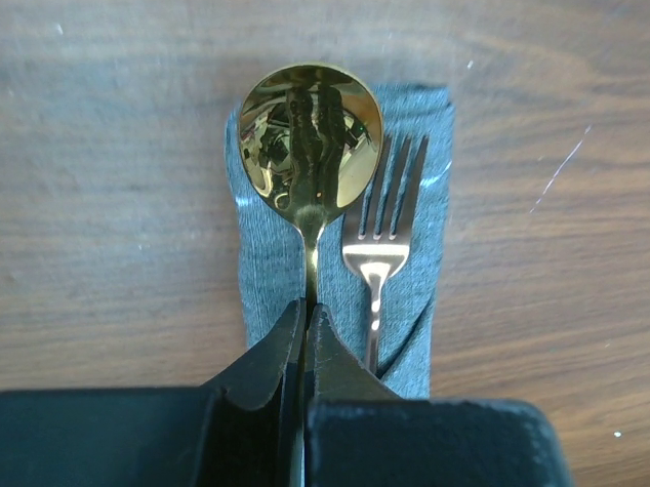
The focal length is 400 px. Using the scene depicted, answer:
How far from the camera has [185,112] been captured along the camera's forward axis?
0.496 ft

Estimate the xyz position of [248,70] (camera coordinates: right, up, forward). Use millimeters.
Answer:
(-29, 65, 150)

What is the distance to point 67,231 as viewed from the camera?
6.27 inches

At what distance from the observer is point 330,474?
3.0cm

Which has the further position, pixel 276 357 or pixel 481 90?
pixel 481 90

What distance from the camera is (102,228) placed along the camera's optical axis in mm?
161

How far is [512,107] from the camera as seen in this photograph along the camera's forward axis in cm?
17.0

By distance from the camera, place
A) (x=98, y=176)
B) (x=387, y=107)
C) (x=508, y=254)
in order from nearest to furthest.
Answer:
(x=387, y=107)
(x=98, y=176)
(x=508, y=254)

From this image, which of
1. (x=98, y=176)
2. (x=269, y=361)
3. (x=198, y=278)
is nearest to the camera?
(x=269, y=361)

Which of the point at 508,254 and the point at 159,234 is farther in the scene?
the point at 508,254

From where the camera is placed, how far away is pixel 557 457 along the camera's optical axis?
1.21 inches

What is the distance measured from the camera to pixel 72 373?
18.0cm

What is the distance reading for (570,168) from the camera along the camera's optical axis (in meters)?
0.18

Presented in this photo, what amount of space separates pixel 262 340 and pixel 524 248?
0.15 m

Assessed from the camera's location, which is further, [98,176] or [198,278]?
[198,278]

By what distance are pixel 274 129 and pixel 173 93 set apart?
0.05 metres

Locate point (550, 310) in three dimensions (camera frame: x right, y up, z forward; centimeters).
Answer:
(12.1, -3.6, 21.1)

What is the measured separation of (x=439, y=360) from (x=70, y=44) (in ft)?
0.69

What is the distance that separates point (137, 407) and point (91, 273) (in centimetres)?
15.6

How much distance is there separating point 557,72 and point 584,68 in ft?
0.04

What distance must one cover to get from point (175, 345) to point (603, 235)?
8.56 inches

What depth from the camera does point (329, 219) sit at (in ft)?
0.43

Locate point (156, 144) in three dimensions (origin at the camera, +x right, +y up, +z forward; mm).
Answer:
(-64, 38, 153)
